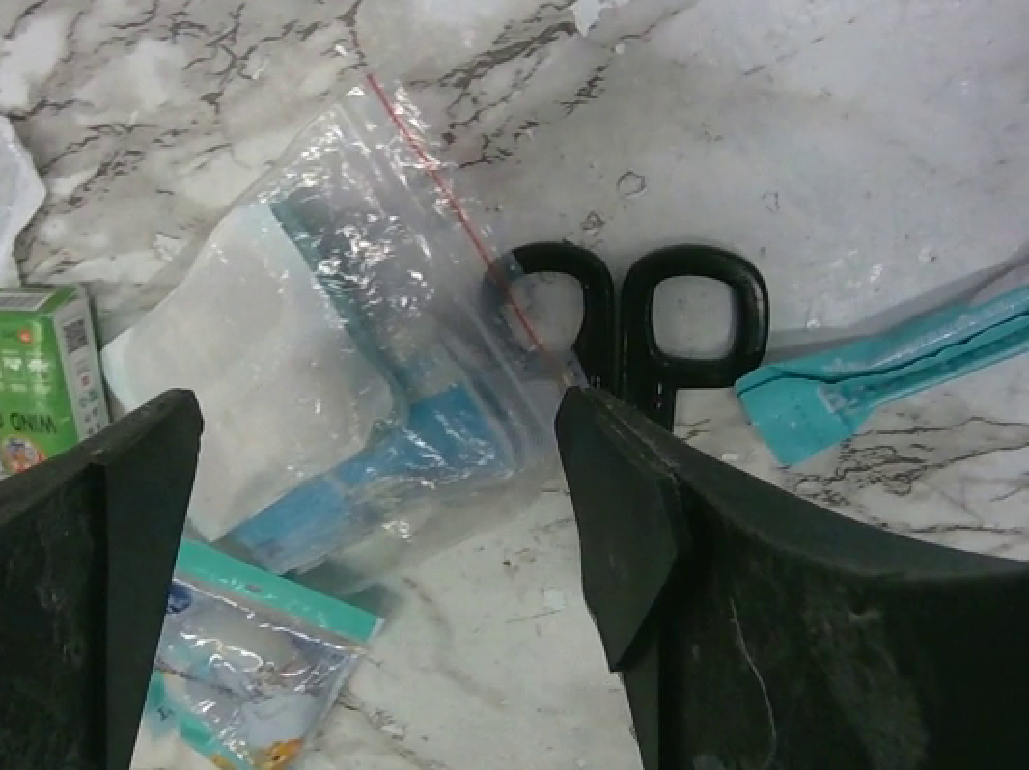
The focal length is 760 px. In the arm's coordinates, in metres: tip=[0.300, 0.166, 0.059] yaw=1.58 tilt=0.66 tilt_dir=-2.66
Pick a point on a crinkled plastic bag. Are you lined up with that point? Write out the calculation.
Crinkled plastic bag: at (375, 404)
Spot straight below the gripper: (419, 360)
Offset right in the picture ≈ -0.009 m
Offset up in the picture ≈ -0.010 m
Picture right, in the arm's axes = (cos(yaw), sin(yaw)) = (cos(1.58), sin(1.58)) = (-0.009, 1.000)
Picture up, in the arm's axes = (-sin(yaw), cos(yaw)) = (-1.000, -0.009)
Move = offset right * picture right + offset up * picture up = -0.009 * (-0.009, 1.000) + (-0.010) * (-1.000, -0.009) = (0.010, -0.009) m
Goal = tip + move = (0.300, 0.166) + (0.010, -0.009) = (0.310, 0.157) m
Length of the move = sqrt(0.010^2 + (-0.009)^2) = 0.013 m
Lined up (within 0.02 m)? 0.013 < 0.02, so yes
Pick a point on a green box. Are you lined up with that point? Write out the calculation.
Green box: at (31, 344)
Spot straight below the gripper: (419, 360)
Offset right in the picture ≈ -0.109 m
Offset up in the picture ≈ -0.008 m, ignoring height (the point only appears above the landing spot because of the viewpoint)
Picture right, in the arm's axes = (cos(yaw), sin(yaw)) = (cos(1.58), sin(1.58)) = (-0.009, 1.000)
Picture up, in the arm's axes = (-sin(yaw), cos(yaw)) = (-1.000, -0.009)
Move = offset right * picture right + offset up * picture up = -0.109 * (-0.009, 1.000) + (-0.008) * (-1.000, -0.009) = (0.009, -0.109) m
Goal = tip + move = (0.300, 0.166) + (0.009, -0.109) = (0.309, 0.057) m
Length of the move = sqrt(0.009^2 + (-0.109)^2) = 0.109 m
Lined up (within 0.02 m)? 0.109 >= 0.02, so no
